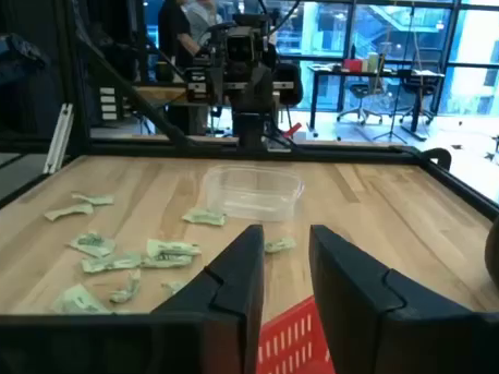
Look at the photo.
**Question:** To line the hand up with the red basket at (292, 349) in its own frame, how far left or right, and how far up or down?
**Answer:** 0.012 metres to the right, 0.147 metres down

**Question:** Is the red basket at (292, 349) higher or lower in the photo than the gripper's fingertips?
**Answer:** lower

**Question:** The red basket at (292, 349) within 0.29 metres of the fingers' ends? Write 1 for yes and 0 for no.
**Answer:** 1

